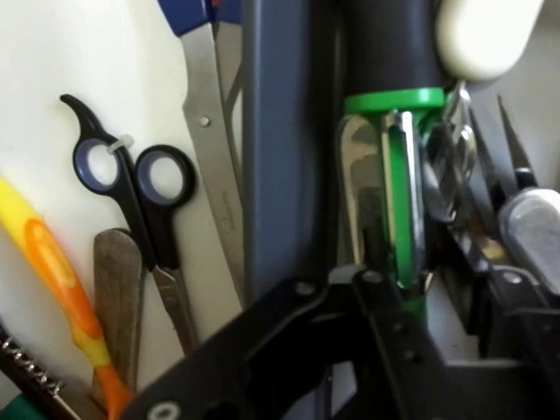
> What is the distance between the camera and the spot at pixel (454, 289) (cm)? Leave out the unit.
14.6
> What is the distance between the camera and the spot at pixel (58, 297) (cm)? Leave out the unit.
24.0
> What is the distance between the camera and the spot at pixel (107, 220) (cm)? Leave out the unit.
23.7
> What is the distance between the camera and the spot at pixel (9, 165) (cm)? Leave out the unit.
24.8
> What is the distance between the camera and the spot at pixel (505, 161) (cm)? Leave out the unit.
15.9
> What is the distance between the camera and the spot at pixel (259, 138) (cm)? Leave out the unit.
14.7
